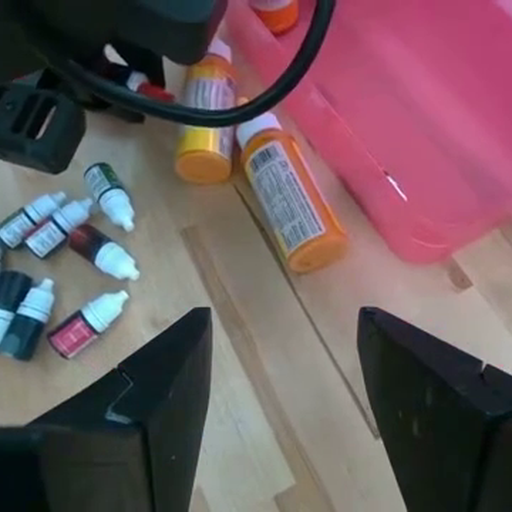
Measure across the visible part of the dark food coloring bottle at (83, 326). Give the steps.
True span ≈ 4.7 cm
Opposite edges: (55, 349), (125, 293)
Span in pixels = √((125 - 55)² + (349 - 293)²) = 90 px
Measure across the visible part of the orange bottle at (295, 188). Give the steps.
True span ≈ 3.2 cm
Opposite edges: (262, 205), (314, 179)
Span in pixels = √((314 - 262)² + (205 - 179)²) = 58 px
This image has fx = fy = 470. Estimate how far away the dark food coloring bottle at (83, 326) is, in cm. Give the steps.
Distance from the camera = focal length × true span / span in pixels = 470 × 4.7 / 90 = 24.5 cm
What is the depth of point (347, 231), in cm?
27.1
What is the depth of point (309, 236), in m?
0.236
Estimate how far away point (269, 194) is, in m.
0.254
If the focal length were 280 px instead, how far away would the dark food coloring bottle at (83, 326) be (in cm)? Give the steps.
Distance from the camera = focal length × true span / span in pixels = 280 × 4.7 / 90 = 14.6 cm
